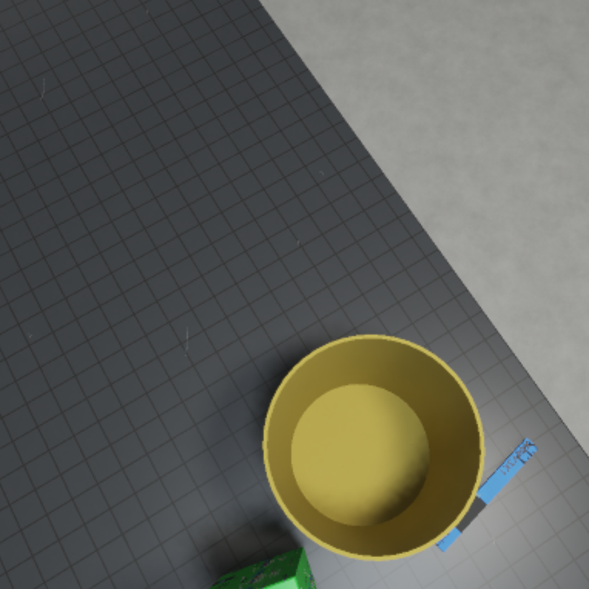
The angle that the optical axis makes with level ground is 72°.
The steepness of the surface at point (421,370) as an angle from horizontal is 87°.
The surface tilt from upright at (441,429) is 5°.
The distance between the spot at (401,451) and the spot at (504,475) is 87 mm.
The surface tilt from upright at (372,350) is 3°.
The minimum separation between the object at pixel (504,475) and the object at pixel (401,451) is 28 mm.
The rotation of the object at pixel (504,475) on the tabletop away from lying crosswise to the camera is 43°.
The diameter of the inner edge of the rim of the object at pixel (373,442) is 134 mm.
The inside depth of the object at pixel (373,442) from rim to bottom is 132 mm.
